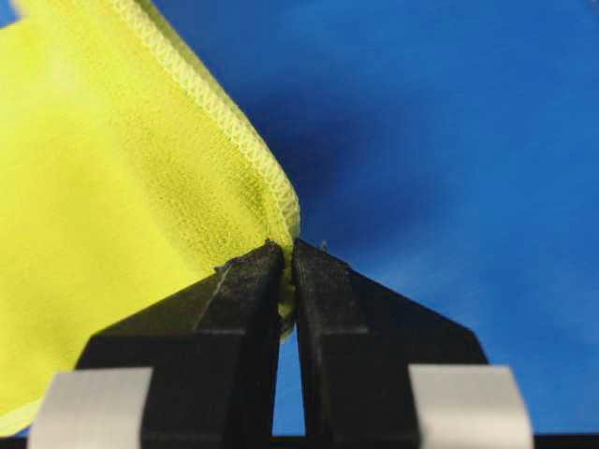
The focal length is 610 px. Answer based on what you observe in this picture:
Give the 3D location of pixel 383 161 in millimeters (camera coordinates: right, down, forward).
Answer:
(34, -28, 239)

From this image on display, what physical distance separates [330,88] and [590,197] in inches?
4.37

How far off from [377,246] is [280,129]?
59 millimetres

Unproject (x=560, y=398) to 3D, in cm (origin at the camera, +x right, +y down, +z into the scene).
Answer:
(10.2, 6.4, 23.3)

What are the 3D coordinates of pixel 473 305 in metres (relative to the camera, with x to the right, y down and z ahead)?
(0.068, 0.028, 0.234)

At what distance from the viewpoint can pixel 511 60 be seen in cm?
24.5

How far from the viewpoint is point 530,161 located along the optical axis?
0.793 ft

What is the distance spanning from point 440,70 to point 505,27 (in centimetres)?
3.3

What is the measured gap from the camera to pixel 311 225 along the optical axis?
235 millimetres

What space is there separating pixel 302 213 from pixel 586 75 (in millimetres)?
128

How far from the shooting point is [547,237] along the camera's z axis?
0.238 metres

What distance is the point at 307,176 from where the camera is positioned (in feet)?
0.777

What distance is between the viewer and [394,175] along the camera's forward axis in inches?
9.38

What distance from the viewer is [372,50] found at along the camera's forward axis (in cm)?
24.2

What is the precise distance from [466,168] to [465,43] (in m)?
0.051

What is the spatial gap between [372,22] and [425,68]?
0.091ft

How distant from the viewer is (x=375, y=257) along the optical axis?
0.769ft

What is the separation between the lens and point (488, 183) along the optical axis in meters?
0.240
